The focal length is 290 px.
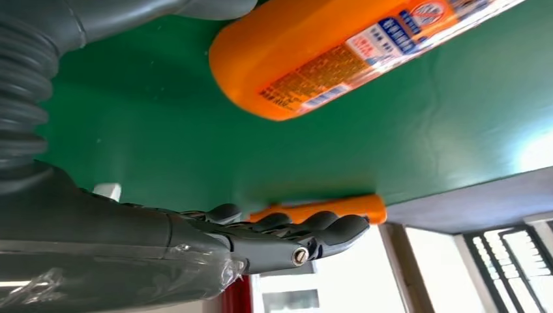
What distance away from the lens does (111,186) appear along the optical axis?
14.63 inches

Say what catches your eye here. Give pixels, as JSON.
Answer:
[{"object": "bottle", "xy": [339, 53]}]
